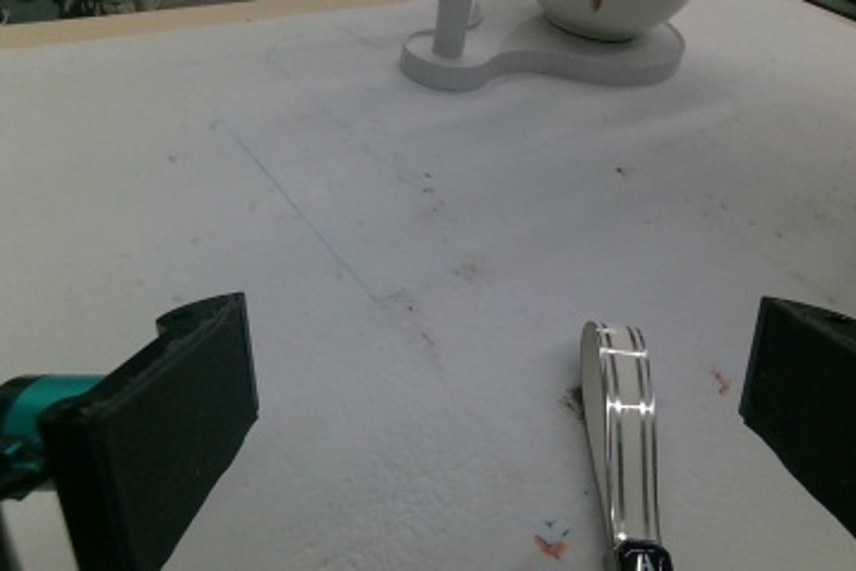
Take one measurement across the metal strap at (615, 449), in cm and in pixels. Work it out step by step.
Physical size ~ 2.0 cm
Opposite edges: (590, 452), (656, 445)
Size in the image = sqrt((656 - 590)**2 + (452 - 445)**2) = 66 px
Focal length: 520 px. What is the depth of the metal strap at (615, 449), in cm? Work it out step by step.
Distance = focal length * physical size / size in the image = 520 * 2.0 / 66 = 15.8 cm
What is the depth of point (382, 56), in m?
0.347
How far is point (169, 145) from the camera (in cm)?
25.1
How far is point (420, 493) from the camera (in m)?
0.156
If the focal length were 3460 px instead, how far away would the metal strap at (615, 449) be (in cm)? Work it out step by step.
Distance = focal length * physical size / size in the image = 3460 * 2.0 / 66 = 104.8 cm
